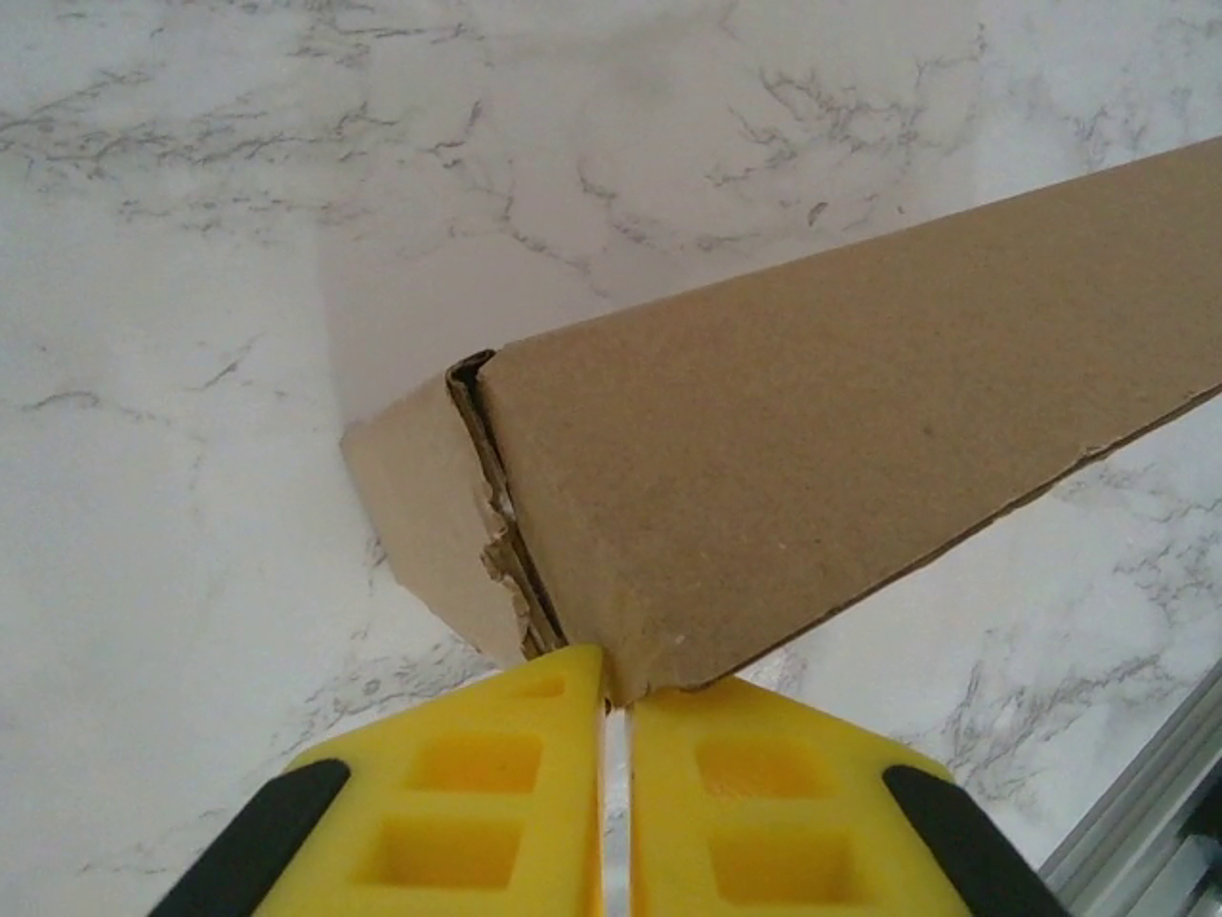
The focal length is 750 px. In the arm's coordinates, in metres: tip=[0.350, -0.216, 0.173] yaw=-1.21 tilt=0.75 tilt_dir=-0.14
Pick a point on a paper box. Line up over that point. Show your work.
Paper box: pixel (860, 440)
Going straight down, the gripper lands at: (416, 600)
Offset right in the picture ≈ 0.030 m
Offset up in the picture ≈ 0.032 m
Picture right, in the arm's axes = (cos(yaw), sin(yaw)) = (cos(-1.21), sin(-1.21)) = (0.353, -0.936)
Picture up, in the arm's axes = (-sin(yaw), cos(yaw)) = (0.936, 0.353)
Move = offset right * picture right + offset up * picture up = 0.030 * (0.353, -0.936) + 0.032 * (0.936, 0.353) = (0.041, -0.017) m
New position = tip + move = (0.350, -0.216) + (0.041, -0.017) = (0.391, -0.233) m
Length of the move = sqrt(0.041^2 + (-0.017)^2) = 0.044 m
Lined up before the move (within 0.02 m)? 0.044 >= 0.02, so no
